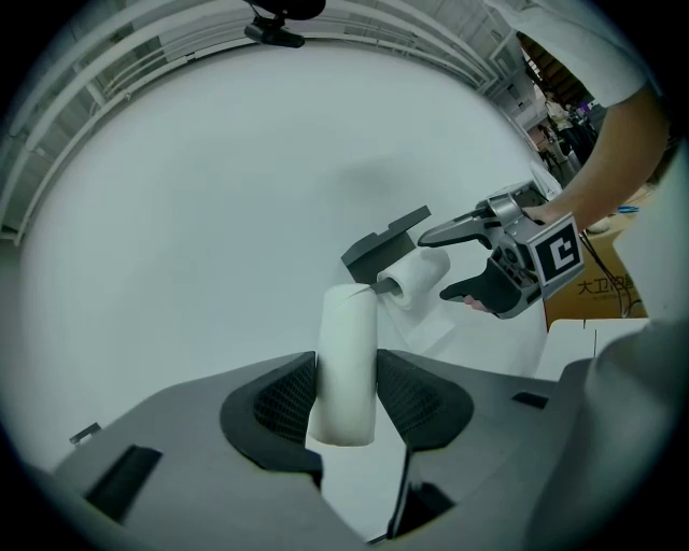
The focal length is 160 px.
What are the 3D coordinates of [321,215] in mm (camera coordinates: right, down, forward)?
(-49, -118, 316)

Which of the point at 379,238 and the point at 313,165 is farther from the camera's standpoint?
the point at 313,165

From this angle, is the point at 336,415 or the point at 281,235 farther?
the point at 281,235

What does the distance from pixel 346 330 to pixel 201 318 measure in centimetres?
30.1

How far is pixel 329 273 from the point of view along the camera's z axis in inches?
11.99

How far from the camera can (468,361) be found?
1.202 ft

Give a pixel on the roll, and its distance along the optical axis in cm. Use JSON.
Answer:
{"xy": [419, 277], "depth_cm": 24.8}

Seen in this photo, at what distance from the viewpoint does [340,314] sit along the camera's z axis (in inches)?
3.96

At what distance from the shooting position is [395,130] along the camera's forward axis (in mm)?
425

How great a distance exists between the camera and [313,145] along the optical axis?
0.339m

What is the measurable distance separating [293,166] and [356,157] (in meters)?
0.161

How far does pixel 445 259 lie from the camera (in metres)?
0.258

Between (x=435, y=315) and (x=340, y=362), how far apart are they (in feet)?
1.126

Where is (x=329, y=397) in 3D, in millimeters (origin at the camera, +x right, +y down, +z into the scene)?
(-10, 76, 86)

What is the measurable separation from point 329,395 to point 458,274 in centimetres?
44.1

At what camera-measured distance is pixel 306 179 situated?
0.320 metres

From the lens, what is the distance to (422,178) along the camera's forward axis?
407 mm

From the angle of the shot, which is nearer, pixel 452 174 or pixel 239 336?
pixel 239 336

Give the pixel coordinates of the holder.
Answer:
(382, 246)

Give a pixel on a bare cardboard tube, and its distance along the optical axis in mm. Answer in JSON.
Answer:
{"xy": [348, 362], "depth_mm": 92}
